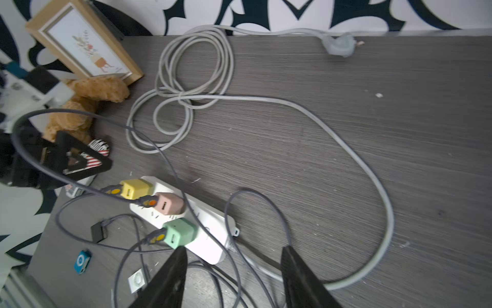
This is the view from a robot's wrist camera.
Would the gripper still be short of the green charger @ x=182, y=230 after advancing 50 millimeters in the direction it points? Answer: yes
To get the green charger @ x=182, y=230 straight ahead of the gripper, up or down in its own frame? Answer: For pointing at the green charger @ x=182, y=230, the required vertical shift in the gripper frame is down.
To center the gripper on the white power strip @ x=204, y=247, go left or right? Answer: My answer: left.
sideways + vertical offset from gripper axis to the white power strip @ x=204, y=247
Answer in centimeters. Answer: The alignment correction needed for the white power strip @ x=204, y=247 in the gripper's own frame is 5.8 centimeters to the left and 17.4 centimeters down.
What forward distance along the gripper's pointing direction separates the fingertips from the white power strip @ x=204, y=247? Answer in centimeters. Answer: About 13.5 centimeters, forward only.
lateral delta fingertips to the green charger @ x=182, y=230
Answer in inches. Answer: 3.5 inches to the left to line up with the green charger @ x=182, y=230.
